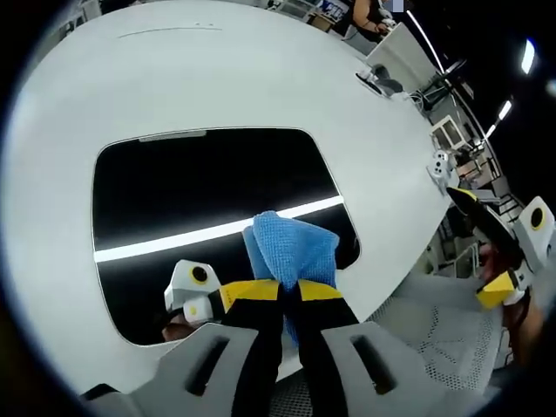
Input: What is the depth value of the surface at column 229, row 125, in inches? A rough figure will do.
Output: 7 inches
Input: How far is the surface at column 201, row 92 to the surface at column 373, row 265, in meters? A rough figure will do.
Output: 0.29 meters
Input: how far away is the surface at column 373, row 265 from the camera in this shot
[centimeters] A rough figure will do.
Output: 19 centimeters
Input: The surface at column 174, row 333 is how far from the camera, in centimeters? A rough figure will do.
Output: 9 centimeters
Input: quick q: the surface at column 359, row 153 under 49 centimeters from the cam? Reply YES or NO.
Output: YES
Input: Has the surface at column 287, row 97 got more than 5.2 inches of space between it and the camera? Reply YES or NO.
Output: YES
